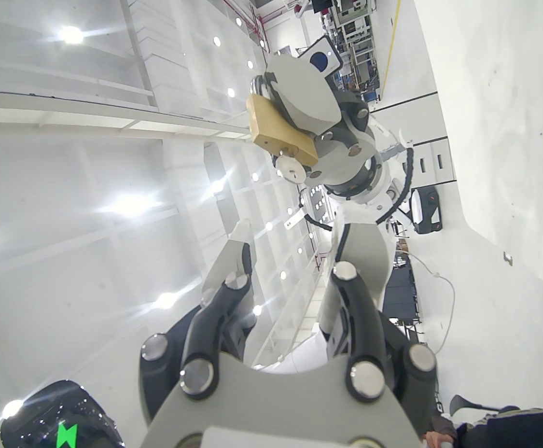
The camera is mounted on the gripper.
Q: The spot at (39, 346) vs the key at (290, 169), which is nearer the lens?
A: It looks like the key at (290, 169) is nearer.
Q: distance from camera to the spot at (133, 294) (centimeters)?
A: I'd say 304.0 centimeters.
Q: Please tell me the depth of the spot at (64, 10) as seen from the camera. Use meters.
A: 2.380 meters.
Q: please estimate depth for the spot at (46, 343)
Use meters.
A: Somewhere near 2.238 meters.
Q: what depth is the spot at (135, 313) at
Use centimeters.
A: Close to 309.4 centimeters.
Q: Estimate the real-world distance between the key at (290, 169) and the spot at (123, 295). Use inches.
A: Estimated: 140.7 inches.
